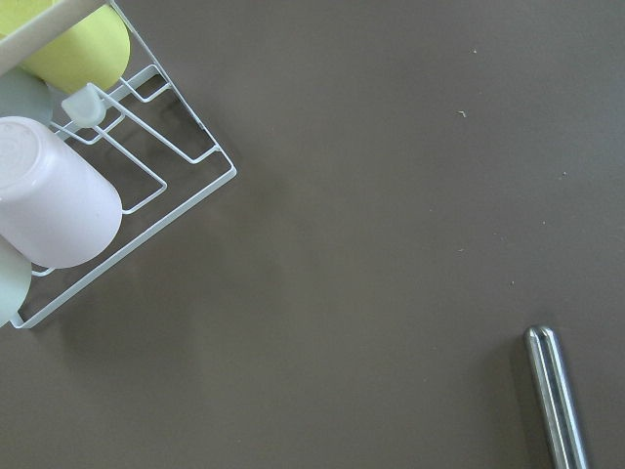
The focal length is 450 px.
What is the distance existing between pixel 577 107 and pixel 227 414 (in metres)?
0.40

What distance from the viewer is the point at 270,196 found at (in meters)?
0.40

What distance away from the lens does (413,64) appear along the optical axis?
420 millimetres

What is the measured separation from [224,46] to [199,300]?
9.52 inches

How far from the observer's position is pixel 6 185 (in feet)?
0.80

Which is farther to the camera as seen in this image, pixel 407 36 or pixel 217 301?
pixel 407 36

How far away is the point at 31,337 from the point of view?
1.277 ft

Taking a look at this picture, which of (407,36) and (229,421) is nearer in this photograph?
(229,421)

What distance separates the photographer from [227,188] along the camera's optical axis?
406 millimetres

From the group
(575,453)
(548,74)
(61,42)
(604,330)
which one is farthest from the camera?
(548,74)

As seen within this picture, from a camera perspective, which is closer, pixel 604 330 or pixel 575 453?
pixel 575 453

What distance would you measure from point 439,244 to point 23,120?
310 mm

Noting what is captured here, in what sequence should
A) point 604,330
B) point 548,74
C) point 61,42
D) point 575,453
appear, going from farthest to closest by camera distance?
1. point 548,74
2. point 604,330
3. point 575,453
4. point 61,42

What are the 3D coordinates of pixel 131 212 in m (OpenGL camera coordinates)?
(-0.161, 0.022, -0.403)

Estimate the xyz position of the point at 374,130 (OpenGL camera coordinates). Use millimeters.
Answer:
(55, 96, -410)

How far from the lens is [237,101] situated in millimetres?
423

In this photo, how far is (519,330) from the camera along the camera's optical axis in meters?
0.37

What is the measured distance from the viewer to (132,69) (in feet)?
1.42

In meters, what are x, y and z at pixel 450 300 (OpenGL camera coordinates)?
(0.114, -0.052, -0.376)

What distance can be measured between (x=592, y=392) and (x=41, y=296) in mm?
464

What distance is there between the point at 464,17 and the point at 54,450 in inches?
20.64

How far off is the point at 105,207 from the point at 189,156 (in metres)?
0.12

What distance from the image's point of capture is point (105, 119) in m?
0.43
